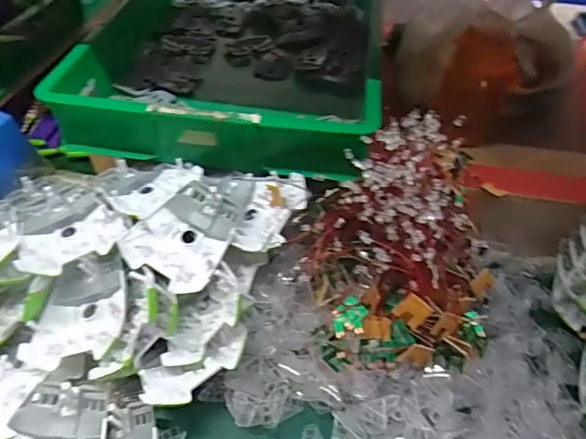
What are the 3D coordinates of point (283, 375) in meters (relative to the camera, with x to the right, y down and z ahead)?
(-0.009, 0.147, 0.433)

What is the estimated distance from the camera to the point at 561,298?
507mm

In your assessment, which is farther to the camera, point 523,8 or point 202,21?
point 202,21

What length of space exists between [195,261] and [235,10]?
51.1 cm

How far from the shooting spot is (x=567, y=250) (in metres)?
0.529

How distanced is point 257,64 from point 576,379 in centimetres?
57.6

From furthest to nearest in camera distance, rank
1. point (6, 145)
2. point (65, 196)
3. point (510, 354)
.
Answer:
point (6, 145) → point (65, 196) → point (510, 354)

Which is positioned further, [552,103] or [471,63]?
[552,103]

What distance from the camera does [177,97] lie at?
2.004 feet

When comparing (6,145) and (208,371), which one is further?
(6,145)

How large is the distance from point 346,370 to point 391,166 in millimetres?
194

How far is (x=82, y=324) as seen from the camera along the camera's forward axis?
442mm

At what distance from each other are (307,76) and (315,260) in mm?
307

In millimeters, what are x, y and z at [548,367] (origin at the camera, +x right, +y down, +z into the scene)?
(252, 146, 455)

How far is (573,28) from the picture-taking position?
1.097m

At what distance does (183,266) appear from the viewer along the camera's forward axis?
457 millimetres

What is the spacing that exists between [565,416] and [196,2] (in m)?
0.774

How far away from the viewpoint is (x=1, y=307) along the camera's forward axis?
0.495 metres

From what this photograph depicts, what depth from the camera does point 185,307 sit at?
1.529 feet

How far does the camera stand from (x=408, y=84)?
0.667m

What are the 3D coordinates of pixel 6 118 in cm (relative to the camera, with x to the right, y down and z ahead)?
(-36.1, -12.8, 58.0)

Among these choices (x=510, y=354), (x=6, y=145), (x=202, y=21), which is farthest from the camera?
(x=202, y=21)

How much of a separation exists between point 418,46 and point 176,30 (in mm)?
374
